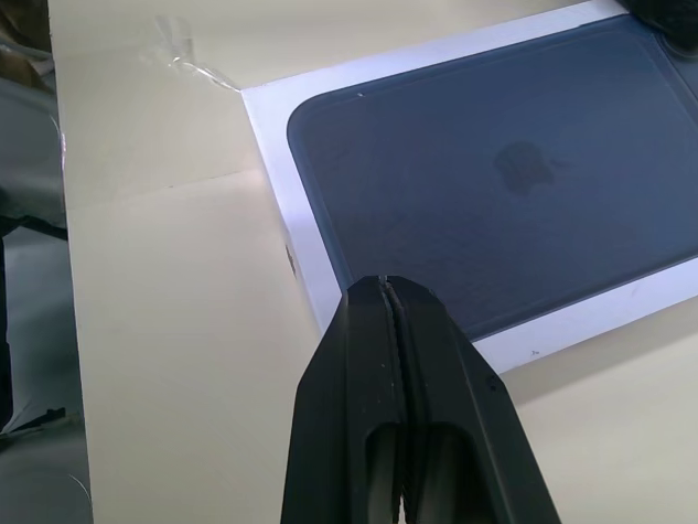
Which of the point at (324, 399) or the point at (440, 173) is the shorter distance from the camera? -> the point at (324, 399)
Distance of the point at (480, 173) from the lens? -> 12.0 cm
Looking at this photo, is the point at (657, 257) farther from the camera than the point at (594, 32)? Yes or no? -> no
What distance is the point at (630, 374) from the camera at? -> 12.3 cm
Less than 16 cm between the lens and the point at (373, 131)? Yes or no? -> yes
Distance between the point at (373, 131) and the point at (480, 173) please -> 3.1 cm
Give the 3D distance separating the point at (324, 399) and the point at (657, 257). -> 10.4 cm
